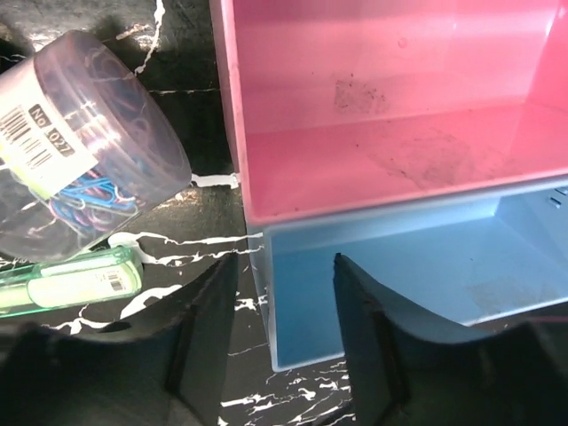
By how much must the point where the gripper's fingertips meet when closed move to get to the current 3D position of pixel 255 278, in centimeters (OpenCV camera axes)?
(-1.7, 1.6, 4.8)

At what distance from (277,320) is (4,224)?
10.8cm

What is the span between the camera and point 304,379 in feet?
0.90

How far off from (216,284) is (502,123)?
150 millimetres

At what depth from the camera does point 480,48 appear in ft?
0.54

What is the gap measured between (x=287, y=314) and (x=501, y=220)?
0.15 m

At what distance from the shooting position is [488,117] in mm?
169

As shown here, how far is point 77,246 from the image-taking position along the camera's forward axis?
0.409 feet

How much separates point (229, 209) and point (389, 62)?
0.340ft

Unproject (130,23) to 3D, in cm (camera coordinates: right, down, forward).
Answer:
(-5.9, -7.2, 12.9)

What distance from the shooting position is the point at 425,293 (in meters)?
0.17

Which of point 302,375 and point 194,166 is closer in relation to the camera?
point 194,166

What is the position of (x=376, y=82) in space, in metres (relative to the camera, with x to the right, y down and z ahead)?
(0.041, -0.062, 0.160)

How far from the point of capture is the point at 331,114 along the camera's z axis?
0.16 meters

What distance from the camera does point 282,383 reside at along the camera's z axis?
0.890 feet

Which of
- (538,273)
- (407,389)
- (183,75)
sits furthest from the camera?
(538,273)

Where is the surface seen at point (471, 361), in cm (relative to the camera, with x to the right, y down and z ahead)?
(2.3, 1.8, 4.4)

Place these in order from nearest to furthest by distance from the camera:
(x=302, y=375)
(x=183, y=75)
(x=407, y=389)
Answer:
(x=407, y=389)
(x=183, y=75)
(x=302, y=375)

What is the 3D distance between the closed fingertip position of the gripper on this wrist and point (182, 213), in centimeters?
6.1

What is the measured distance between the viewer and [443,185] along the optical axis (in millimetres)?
115

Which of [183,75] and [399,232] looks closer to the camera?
[183,75]

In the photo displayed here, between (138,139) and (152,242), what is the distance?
0.286ft

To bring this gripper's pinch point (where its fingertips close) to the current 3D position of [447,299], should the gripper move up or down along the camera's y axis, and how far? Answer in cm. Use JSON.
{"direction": "down", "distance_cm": 2.2}

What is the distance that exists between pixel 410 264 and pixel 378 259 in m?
0.02

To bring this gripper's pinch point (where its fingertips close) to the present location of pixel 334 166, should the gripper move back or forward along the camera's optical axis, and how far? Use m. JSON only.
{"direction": "back", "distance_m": 0.020}

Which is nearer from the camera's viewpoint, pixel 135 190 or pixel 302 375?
pixel 135 190

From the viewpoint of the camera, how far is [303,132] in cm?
15.9
